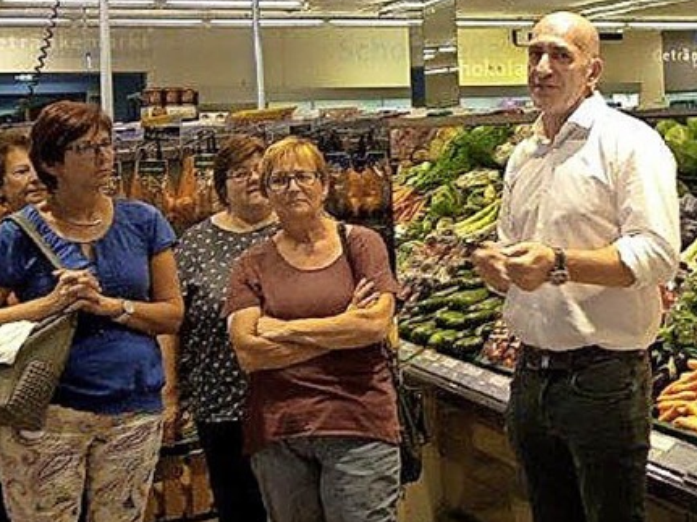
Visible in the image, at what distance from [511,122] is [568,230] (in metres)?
2.84

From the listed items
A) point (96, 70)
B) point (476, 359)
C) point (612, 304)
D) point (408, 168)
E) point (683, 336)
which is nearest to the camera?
point (612, 304)

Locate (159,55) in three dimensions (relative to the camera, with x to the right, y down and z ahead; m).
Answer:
(-2.37, -2.58, 14.27)

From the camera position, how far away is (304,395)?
8.89 feet

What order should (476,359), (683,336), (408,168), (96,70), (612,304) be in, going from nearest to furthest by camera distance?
(612,304)
(683,336)
(476,359)
(408,168)
(96,70)

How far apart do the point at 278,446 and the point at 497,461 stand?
156 cm

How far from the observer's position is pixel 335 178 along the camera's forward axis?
401 cm

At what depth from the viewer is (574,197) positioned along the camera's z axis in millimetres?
2549

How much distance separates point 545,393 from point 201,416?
1.18 m

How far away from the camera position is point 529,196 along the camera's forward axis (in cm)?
269

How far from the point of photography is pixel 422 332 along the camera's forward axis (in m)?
4.66

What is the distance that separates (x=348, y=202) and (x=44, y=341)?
5.41ft

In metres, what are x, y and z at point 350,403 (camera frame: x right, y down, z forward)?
(0.00, 0.34, 2.71)

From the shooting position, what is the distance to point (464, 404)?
4213 millimetres

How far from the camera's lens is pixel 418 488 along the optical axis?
448 cm

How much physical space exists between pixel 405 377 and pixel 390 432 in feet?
5.66

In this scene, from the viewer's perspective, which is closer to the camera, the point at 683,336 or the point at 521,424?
the point at 521,424

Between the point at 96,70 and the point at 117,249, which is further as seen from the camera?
the point at 96,70

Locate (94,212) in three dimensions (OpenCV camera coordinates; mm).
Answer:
(-621, -118, 2773)

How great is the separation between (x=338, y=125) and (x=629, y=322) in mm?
1968

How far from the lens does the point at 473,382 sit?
13.1ft

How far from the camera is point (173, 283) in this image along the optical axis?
287cm

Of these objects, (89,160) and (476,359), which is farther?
(476,359)
